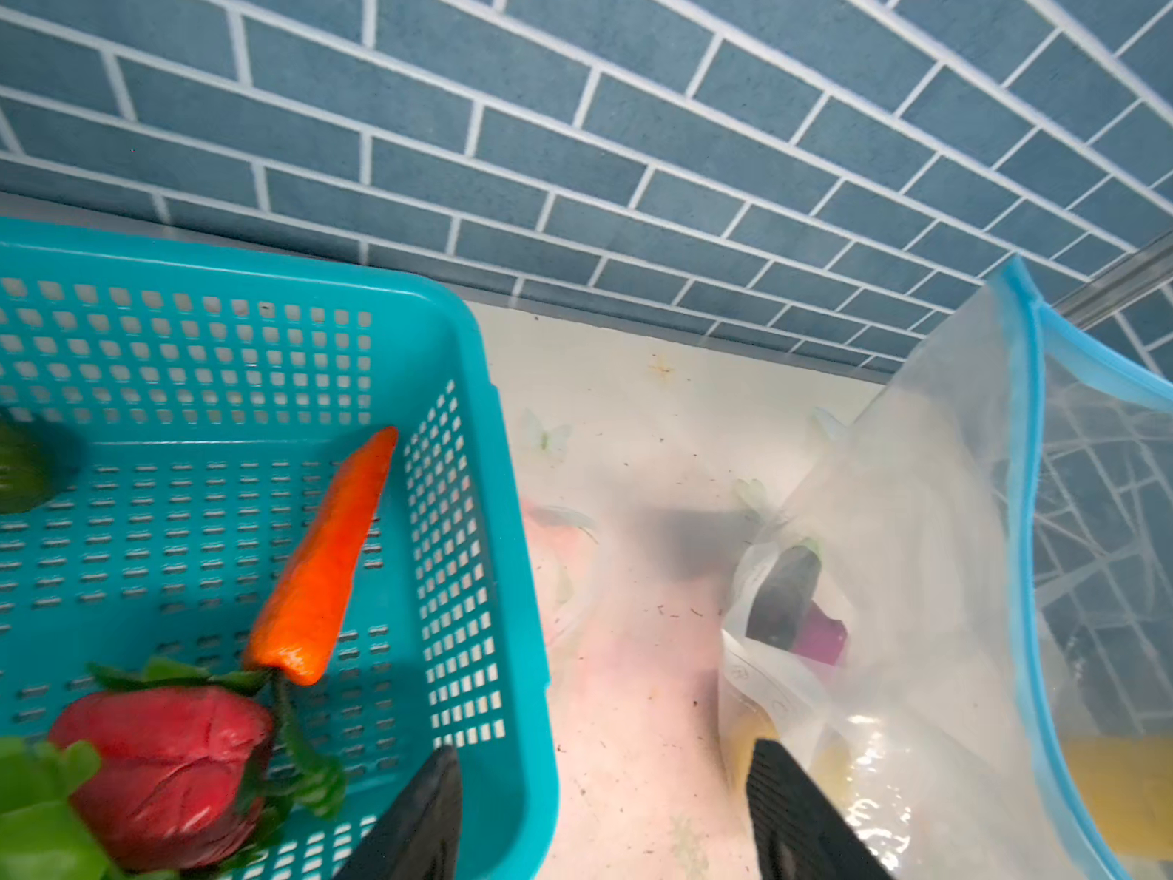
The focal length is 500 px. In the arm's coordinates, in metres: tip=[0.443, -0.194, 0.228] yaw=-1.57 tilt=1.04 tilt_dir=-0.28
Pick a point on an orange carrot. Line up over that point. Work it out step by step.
Orange carrot: pixel (299, 619)
Going straight down, the gripper lands at: (425, 775)
Gap right in the image ~ -0.072 m
Gap up in the image ~ 0.060 m
Image right, in the arm's axes = (cos(yaw), sin(yaw)) = (cos(-1.57), sin(-1.57)) = (0.001, -1.000)
Image up, in the arm's axes = (-sin(yaw), cos(yaw)) = (1.000, 0.001)
Move = gap right * image right + gap up * image up = -0.072 * (0.001, -1.000) + 0.060 * (1.000, 0.001) = (0.060, 0.072) m
Target = tip + move = (0.443, -0.194) + (0.060, 0.072) = (0.503, -0.122) m
Distance to move = sqrt(0.060**2 + 0.072**2) = 0.094 m
Already lined up (within 0.02 m)? 0.094 >= 0.02, so no
